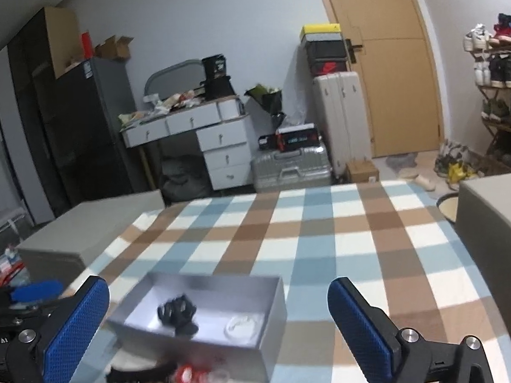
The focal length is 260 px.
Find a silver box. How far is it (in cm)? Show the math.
Position in the image: (305, 167)
Edges: (253, 172), (330, 164)
Apparent span = √((330 − 253)² + (172 − 164)²) = 77 px
Real span ≈ 46.3 cm
Depth = focal length × real span / apparent span = 260 × 46.3 / 77 = 156.3 cm
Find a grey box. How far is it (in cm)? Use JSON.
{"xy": [218, 298], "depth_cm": 30.7}
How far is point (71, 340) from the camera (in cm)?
6.9
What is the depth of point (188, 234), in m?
0.567
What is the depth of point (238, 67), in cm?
195.6
